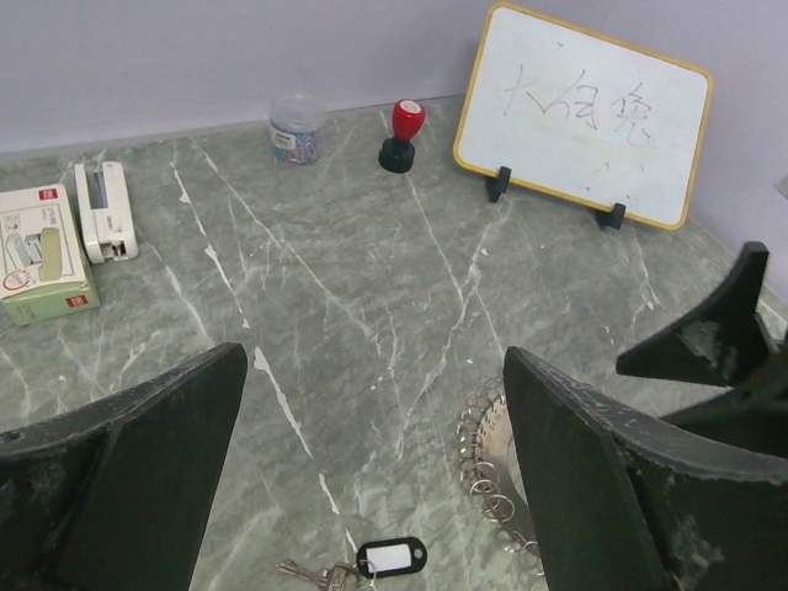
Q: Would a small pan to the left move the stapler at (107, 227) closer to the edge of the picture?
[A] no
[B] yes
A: [A]
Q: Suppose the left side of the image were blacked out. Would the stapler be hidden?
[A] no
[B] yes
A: [B]
